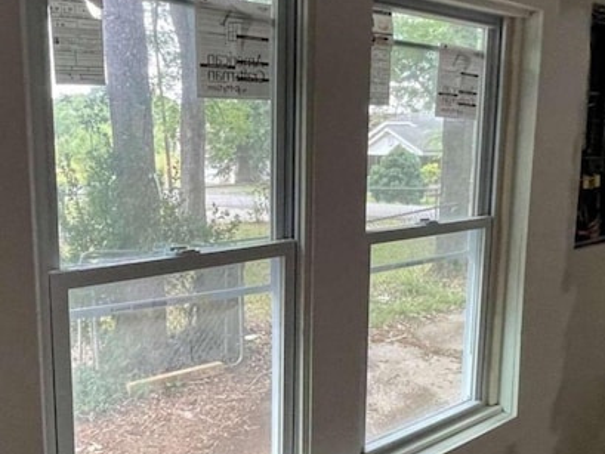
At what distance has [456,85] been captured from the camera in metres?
2.06

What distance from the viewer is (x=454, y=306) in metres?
2.24

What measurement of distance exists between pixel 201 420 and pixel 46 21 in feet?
3.32

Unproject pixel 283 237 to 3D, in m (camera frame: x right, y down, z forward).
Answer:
(-0.05, 0.03, 1.61)

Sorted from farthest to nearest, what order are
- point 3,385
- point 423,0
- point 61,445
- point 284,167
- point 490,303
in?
point 490,303, point 423,0, point 284,167, point 61,445, point 3,385

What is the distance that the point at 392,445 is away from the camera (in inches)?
78.1

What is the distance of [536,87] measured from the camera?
85.9 inches

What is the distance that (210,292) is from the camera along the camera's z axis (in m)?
1.48

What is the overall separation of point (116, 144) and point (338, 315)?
2.59ft

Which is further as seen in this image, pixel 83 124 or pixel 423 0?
pixel 423 0

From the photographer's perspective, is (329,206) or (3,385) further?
(329,206)

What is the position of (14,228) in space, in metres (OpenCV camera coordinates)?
(-0.52, 0.00, 1.05)

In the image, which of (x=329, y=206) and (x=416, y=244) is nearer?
(x=329, y=206)

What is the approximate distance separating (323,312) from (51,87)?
0.91 meters

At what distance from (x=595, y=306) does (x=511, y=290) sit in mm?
702

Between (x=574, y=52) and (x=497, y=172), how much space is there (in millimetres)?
565

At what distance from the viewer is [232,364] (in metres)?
1.57

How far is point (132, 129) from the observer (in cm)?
131

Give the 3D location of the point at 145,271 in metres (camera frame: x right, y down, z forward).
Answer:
(-0.35, 0.10, 1.31)

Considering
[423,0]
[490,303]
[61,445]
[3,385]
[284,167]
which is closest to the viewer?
[3,385]

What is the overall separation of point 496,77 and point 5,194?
1.74m

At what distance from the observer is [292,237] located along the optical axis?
1.61m

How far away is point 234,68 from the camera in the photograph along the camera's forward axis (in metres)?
1.45
